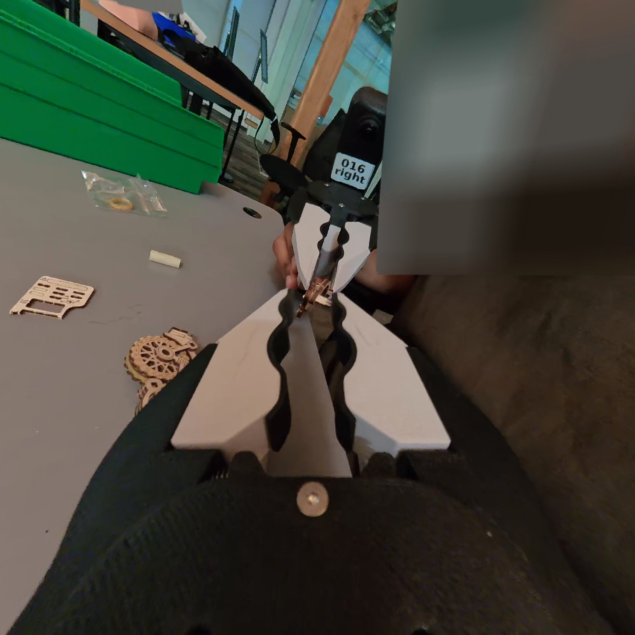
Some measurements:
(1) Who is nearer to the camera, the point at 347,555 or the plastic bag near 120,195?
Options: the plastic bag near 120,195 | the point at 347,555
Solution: the point at 347,555
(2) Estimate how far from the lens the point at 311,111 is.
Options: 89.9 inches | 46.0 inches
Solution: 89.9 inches
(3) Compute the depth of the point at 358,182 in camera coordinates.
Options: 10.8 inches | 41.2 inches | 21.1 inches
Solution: 10.8 inches
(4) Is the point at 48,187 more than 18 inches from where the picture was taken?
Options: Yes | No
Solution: No
